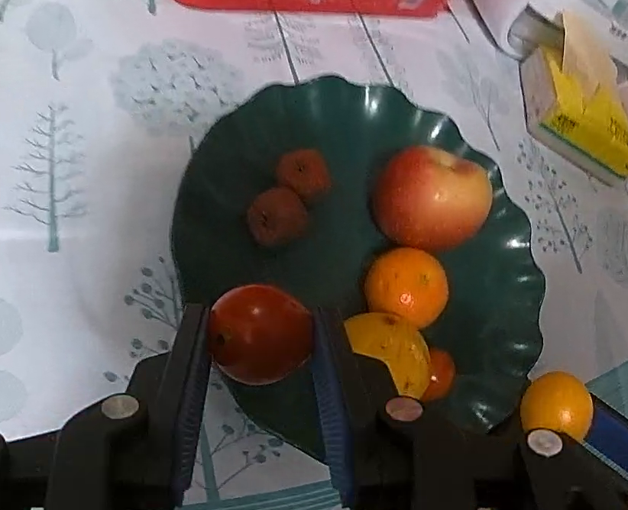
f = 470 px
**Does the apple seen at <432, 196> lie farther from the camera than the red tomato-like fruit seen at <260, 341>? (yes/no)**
yes

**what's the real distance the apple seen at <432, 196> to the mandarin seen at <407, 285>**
roughly 49 millimeters

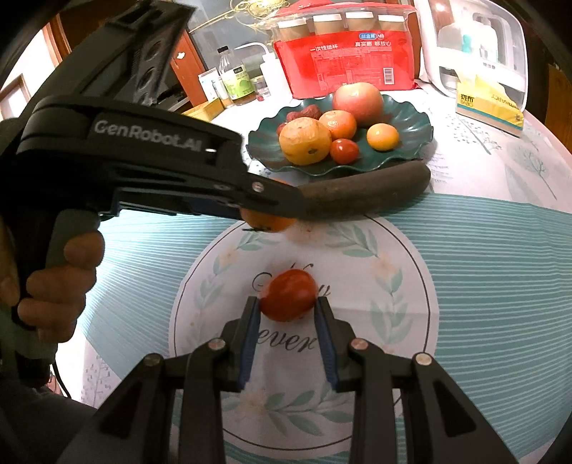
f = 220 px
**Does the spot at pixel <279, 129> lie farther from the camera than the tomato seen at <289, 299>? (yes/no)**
yes

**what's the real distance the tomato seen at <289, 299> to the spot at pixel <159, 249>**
roughly 189 millimeters

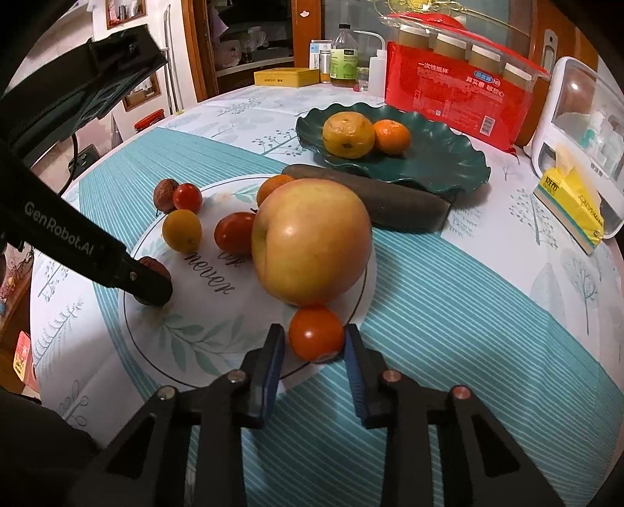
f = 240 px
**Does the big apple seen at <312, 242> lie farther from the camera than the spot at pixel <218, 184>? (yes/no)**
no

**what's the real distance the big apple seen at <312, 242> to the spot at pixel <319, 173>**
roughly 103 millimeters

